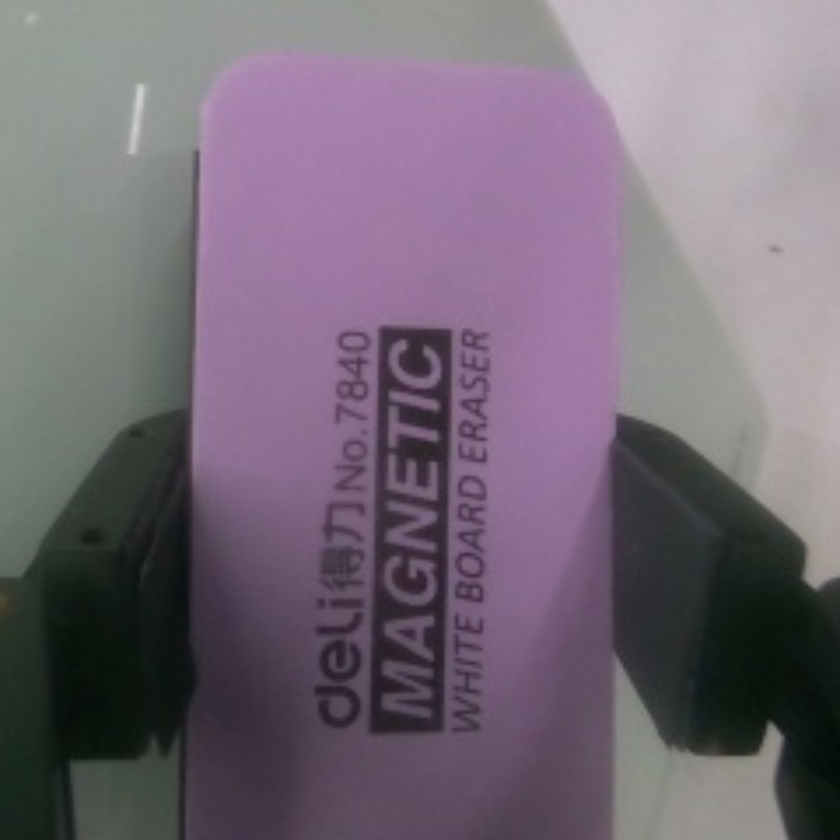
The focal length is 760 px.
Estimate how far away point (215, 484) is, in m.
0.082
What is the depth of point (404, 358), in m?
0.084
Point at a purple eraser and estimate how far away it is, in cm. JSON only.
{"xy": [411, 211], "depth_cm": 8.5}
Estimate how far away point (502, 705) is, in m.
0.083
